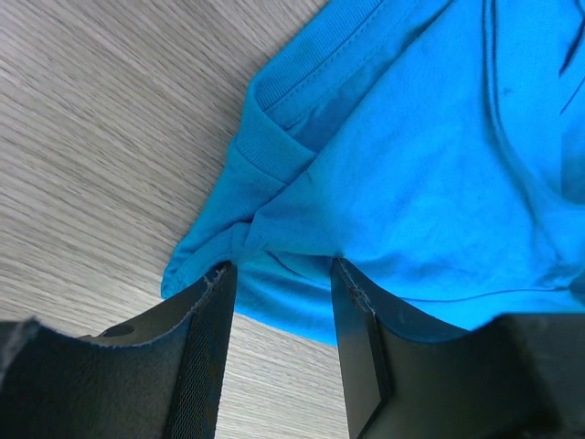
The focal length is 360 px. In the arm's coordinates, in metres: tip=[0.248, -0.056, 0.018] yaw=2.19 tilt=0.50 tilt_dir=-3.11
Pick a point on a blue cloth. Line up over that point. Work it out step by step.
Blue cloth: pixel (409, 142)
Spot straight below the gripper: (283, 262)
Offset right in the image ≈ 0.054 m
Offset up in the image ≈ 0.048 m
Image right, in the arm's axes = (cos(yaw), sin(yaw)) = (cos(2.19), sin(2.19)) = (-0.580, 0.814)
Image up, in the arm's axes = (-sin(yaw), cos(yaw)) = (-0.814, -0.580)
Move = offset right × image right + offset up × image up = 0.054 × (-0.580, 0.814) + 0.048 × (-0.814, -0.580) = (-0.070, 0.016) m
New position = tip + move = (0.248, -0.056) + (-0.070, 0.016) = (0.178, -0.040) m
Length of the move = √((-0.070)² + 0.016²) = 0.072 m
Lined up before the move (within 0.02 m)? 0.072 ≥ 0.02, so no
